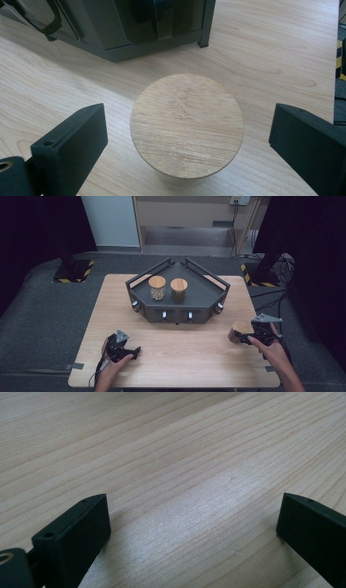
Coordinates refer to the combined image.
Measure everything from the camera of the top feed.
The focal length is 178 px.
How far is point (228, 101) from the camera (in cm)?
10.5
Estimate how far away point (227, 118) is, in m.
0.10
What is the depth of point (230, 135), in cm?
9.5
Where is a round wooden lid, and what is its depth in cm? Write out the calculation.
Location: (187, 124)
Endpoints: (131, 126), (242, 126)
Span in the image = 242 - 131 = 111 px
Actual span ≈ 6.2 cm
Depth = focal length * actual span / span in the image = 178 * 6.2 / 111 = 9.9 cm
